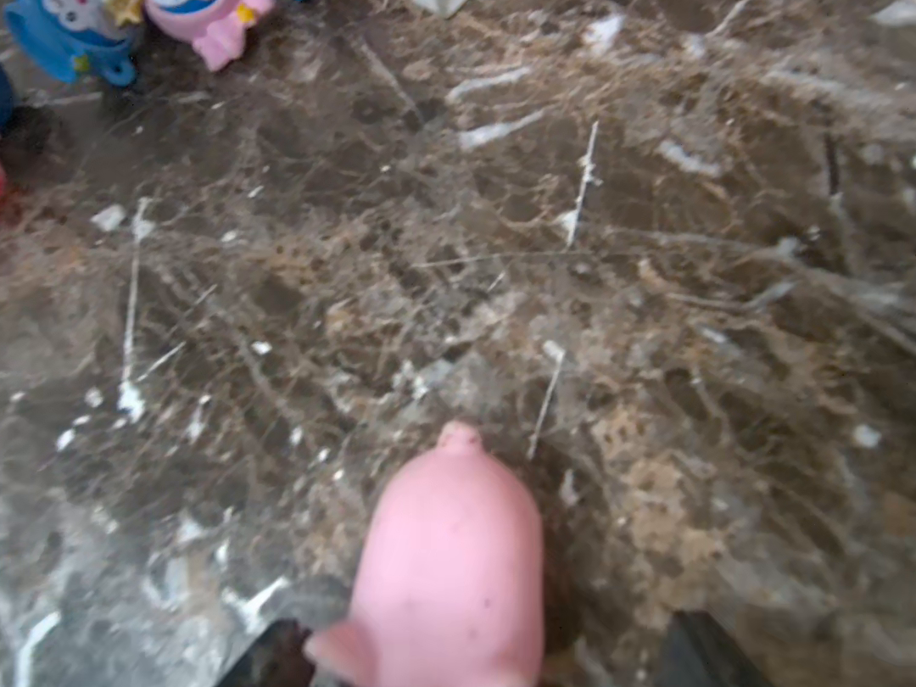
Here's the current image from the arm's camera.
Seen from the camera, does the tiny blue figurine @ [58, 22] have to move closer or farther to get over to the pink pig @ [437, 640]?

closer

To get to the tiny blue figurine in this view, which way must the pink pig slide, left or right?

left

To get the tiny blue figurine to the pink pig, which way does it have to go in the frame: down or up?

down

